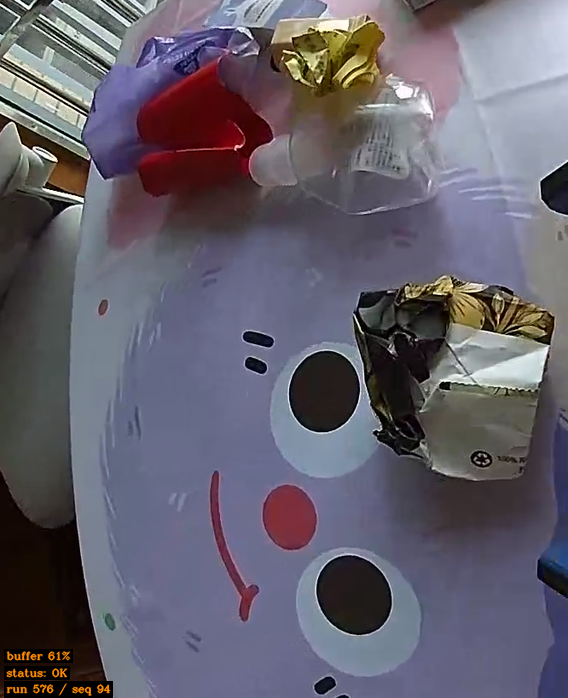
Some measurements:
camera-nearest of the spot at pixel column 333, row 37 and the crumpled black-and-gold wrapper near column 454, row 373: the crumpled black-and-gold wrapper near column 454, row 373
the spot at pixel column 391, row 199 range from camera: 29.2 cm
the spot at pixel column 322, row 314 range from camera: 31.5 cm
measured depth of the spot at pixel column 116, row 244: 46.3 cm
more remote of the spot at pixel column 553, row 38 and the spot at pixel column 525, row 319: the spot at pixel column 553, row 38
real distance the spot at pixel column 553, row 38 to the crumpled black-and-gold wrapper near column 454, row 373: 24.2 cm
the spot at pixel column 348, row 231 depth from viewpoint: 31.7 cm
